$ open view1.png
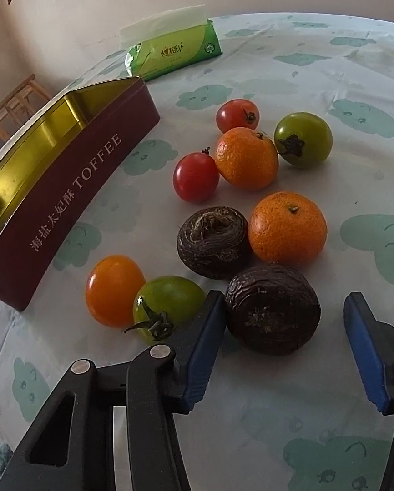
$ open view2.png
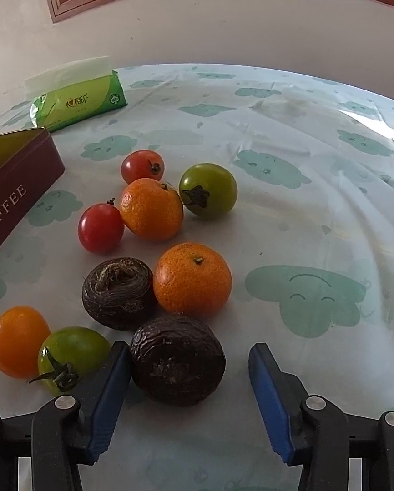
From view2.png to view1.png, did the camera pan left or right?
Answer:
left
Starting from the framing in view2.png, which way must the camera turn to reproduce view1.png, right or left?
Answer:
left
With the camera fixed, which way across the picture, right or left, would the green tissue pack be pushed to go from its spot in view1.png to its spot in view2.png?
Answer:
left
